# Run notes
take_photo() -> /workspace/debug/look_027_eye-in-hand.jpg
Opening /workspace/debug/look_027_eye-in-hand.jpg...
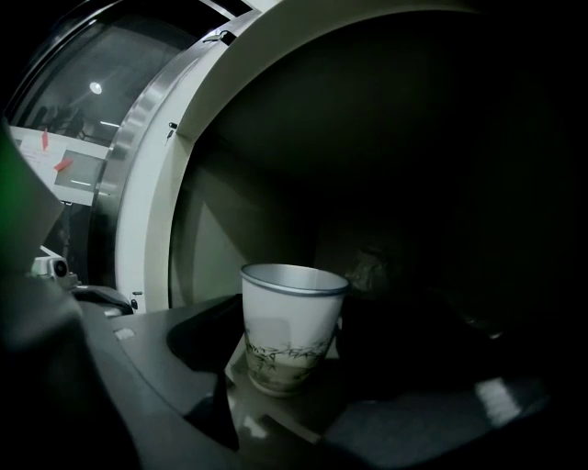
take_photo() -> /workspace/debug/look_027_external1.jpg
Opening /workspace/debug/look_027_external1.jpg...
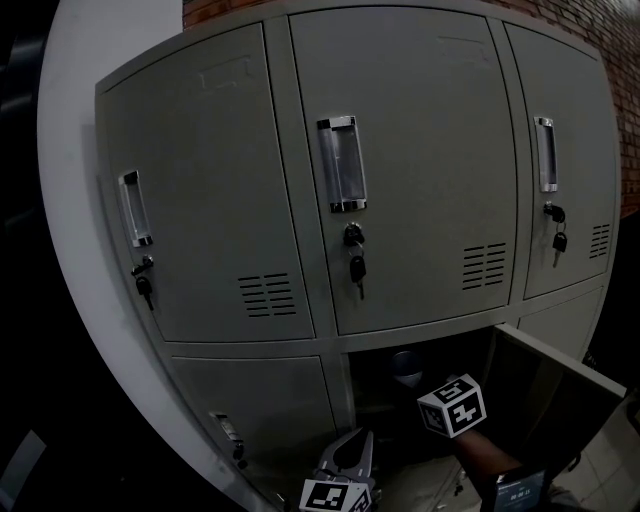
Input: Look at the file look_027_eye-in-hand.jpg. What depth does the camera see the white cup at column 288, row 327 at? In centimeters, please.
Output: approx. 6.1 centimeters
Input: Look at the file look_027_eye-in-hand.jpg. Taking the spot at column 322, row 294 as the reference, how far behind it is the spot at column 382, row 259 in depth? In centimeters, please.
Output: approx. 23.4 centimeters
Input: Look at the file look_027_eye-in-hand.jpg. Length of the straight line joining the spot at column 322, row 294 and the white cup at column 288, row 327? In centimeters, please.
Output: approx. 2.4 centimeters
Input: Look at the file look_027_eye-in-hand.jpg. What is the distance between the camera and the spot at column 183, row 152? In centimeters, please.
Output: approx. 11.4 centimeters
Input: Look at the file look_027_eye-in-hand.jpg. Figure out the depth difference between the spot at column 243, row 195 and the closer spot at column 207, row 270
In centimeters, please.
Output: approx. 4.2 centimeters
